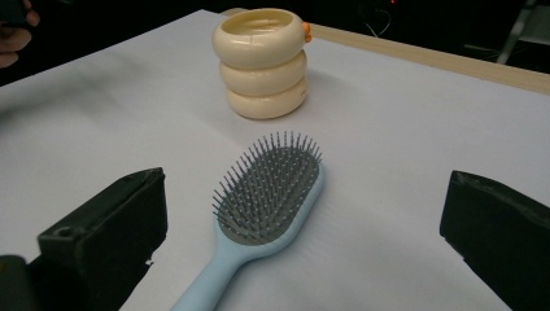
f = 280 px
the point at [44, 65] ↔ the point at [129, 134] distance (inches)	15.0
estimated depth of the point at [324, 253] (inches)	8.3
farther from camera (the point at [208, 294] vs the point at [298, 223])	point at [298, 223]
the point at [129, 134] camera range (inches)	13.7
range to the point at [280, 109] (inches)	12.8
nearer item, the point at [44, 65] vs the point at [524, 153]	point at [524, 153]
